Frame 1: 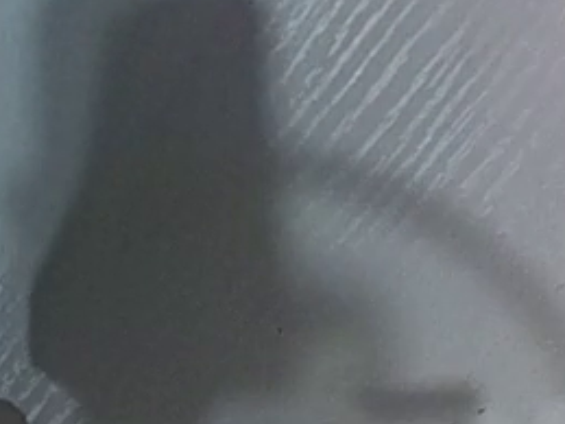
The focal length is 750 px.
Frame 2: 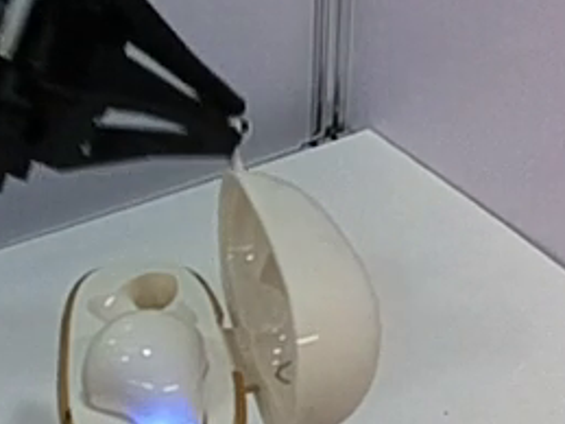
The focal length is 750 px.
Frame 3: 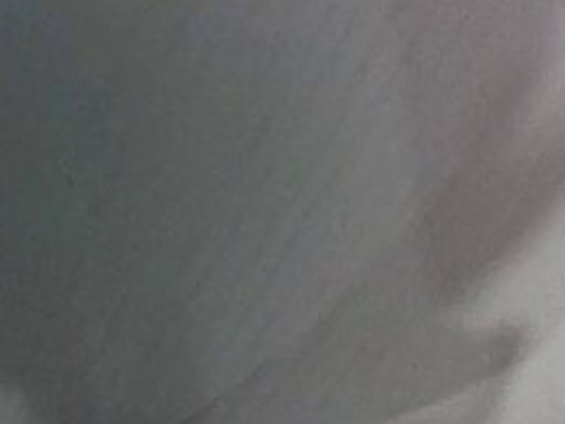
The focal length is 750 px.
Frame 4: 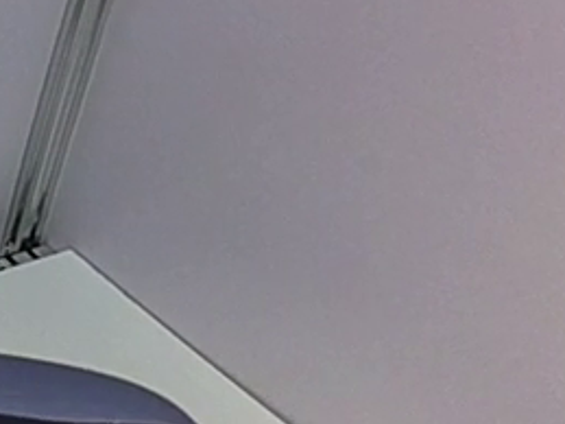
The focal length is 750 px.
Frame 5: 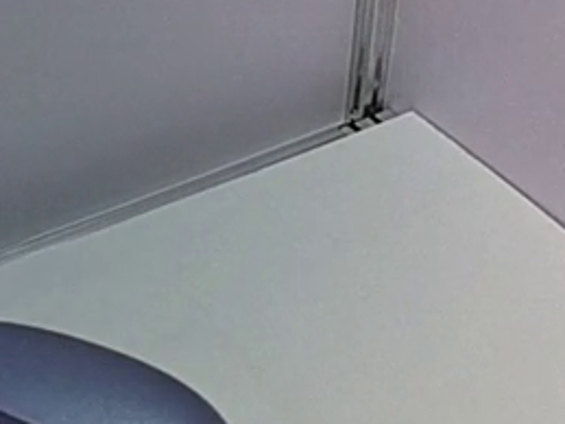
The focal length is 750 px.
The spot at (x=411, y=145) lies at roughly 75.0 centimetres from the camera.
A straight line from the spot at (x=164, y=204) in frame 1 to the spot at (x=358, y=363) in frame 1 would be 4.5 centimetres long.
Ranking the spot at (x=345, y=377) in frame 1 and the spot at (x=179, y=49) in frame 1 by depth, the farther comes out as the spot at (x=345, y=377) in frame 1.
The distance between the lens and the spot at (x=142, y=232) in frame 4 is 72.2 centimetres.
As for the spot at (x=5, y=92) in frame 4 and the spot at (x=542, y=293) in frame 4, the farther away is the spot at (x=5, y=92) in frame 4.
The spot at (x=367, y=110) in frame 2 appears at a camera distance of 85.8 centimetres.
